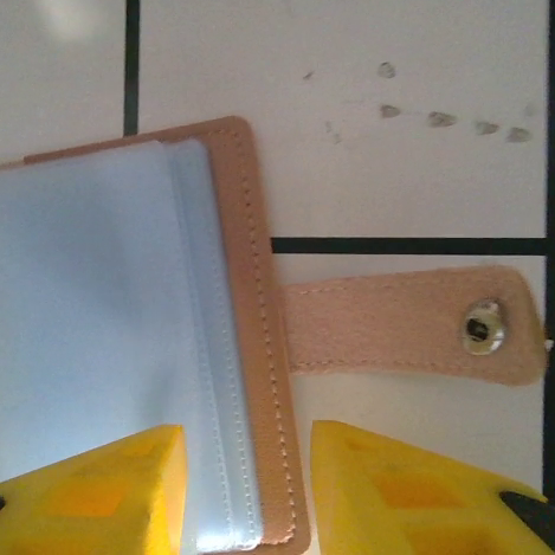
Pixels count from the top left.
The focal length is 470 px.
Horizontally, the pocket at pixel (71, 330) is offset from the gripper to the left.
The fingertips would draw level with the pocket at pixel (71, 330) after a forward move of 3 cm.
